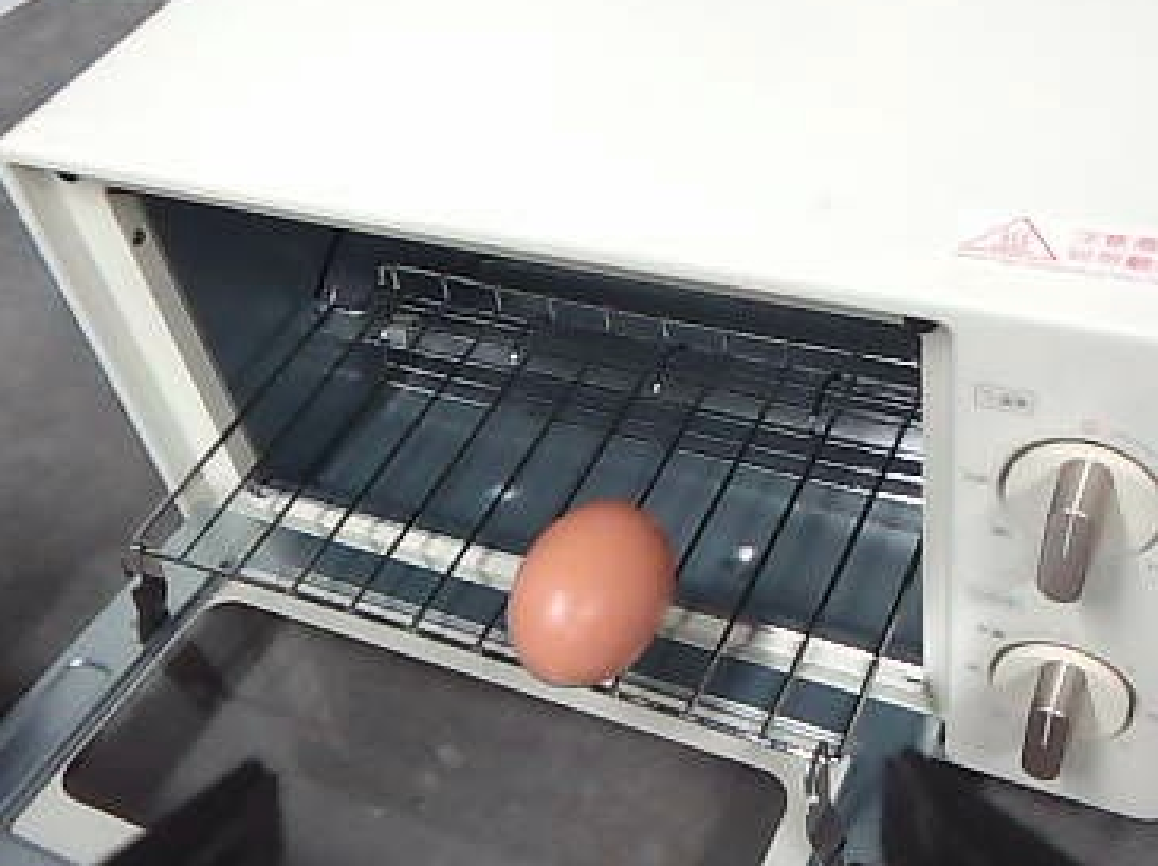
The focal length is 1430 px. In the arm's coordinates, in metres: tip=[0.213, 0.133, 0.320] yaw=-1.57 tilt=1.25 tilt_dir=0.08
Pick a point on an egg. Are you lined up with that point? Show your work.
Egg: pixel (591, 588)
Where the gripper would land, going straight down: below the picture
Offset right in the picture ≈ -0.037 m
Offset up in the picture ≈ 0.213 m
Picture right, in the arm's axes = (cos(yaw), sin(yaw)) = (cos(-1.57), sin(-1.57)) = (0.001, -1.000)
Picture up, in the arm's axes = (-sin(yaw), cos(yaw)) = (1.000, 0.001)
Move = offset right × picture right + offset up × picture up = -0.037 × (0.001, -1.000) + 0.213 × (1.000, 0.001) = (0.213, 0.037) m
New position = tip + move = (0.213, 0.133) + (0.213, 0.037) = (0.426, 0.170) m
Distance to move = √(0.213² + 0.037²) = 0.216 m
Lined up (within 0.02 m)? 0.216 ≥ 0.02, so no
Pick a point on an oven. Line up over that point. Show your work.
Oven: pixel (870, 55)
Where the gripper would land, going straight down: below the picture
Offset right in the picture ≈ 0.062 m
Offset up in the picture ≈ 0.292 m
Picture right, in the arm's axes = (cos(yaw), sin(yaw)) = (cos(-1.57), sin(-1.57)) = (0.001, -1.000)
Picture up, in the arm's axes = (-sin(yaw), cos(yaw)) = (1.000, 0.001)
Move = offset right × picture right + offset up × picture up = 0.062 × (0.001, -1.000) + 0.292 × (1.000, 0.001) = (0.292, -0.062) m
New position = tip + move = (0.213, 0.133) + (0.292, -0.062) = (0.505, 0.071) m
Distance to move = √(0.292² + (-0.062)²) = 0.299 m
Lined up to begin with (within 0.02 m)? 0.299 ≥ 0.02, so no
